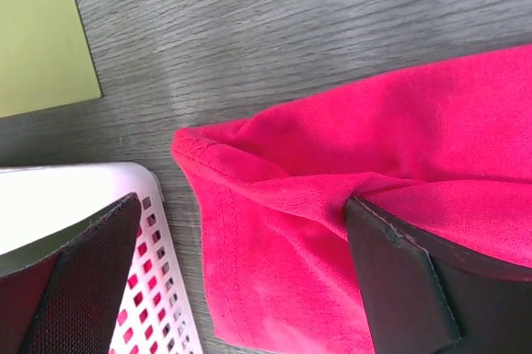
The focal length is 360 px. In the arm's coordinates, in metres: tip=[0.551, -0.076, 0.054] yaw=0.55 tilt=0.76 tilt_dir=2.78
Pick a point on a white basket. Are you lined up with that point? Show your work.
White basket: pixel (156, 343)
Going straight down, the gripper lands at: (252, 198)
Gap right in the image ≈ -0.053 m
Gap up in the image ≈ -0.092 m
Image right, in the arm's axes = (cos(yaw), sin(yaw)) = (cos(0.55), sin(0.55)) = (0.853, 0.523)
Image up, in the arm's axes = (-sin(yaw), cos(yaw)) = (-0.523, 0.853)
Move = gap right × image right + gap up × image up = -0.053 × (0.853, 0.523) + (-0.092) × (-0.523, 0.853) = (0.003, -0.106) m
New position = tip + move = (0.551, -0.076) + (0.003, -0.106) = (0.554, -0.182) m
Length of the move = √(0.003² + (-0.106)²) = 0.106 m
Lined up (within 0.02 m)? 0.106 ≥ 0.02, so no
